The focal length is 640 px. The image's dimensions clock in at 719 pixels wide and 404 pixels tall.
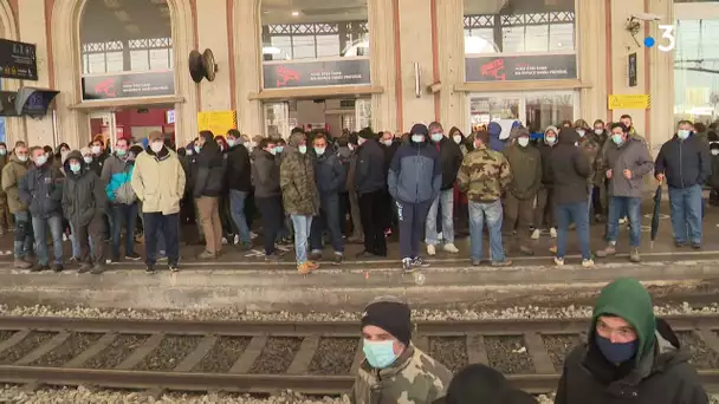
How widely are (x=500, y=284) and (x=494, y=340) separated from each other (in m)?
1.85

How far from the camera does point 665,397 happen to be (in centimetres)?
246

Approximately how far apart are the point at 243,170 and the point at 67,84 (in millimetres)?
8584

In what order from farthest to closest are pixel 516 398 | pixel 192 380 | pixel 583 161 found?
pixel 583 161 > pixel 192 380 > pixel 516 398

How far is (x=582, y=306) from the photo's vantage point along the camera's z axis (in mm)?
9023

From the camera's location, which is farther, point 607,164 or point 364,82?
point 364,82

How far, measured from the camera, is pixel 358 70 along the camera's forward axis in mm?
16250

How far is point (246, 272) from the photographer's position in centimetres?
978

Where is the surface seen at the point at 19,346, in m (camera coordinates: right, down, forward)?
(-4.28, 1.82, 8.07)

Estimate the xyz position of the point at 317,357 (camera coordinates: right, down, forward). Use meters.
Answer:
(-0.48, 1.77, 7.29)

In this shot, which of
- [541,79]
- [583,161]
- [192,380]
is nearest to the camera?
[192,380]

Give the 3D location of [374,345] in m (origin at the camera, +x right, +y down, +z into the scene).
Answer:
(0.07, 0.71, 3.19)

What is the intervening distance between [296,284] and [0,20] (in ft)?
43.0

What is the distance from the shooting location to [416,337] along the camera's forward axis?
7609 mm

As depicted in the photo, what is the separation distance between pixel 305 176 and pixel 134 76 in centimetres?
944

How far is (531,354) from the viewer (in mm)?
6996

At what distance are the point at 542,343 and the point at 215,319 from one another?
4408 millimetres

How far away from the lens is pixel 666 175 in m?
10.5

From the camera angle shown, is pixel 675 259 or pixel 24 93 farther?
pixel 24 93

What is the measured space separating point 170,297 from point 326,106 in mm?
8306

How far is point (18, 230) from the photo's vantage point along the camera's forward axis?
10938 mm

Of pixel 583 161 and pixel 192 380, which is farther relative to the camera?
pixel 583 161

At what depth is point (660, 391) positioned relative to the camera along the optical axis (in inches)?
96.9
